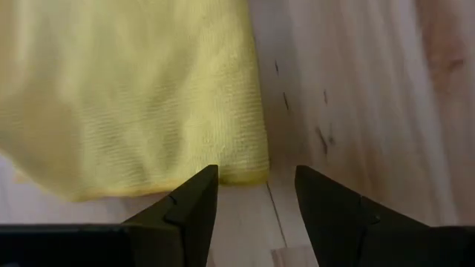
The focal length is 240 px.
The yellow towel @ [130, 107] is on the left or the right of the end effector? -> Left
How far must you still advance to be level with the yellow towel? -> 1.1 in
Find the gripper-frame vertical offset from the pointing axis to the yellow towel. -> Up 1.0 in
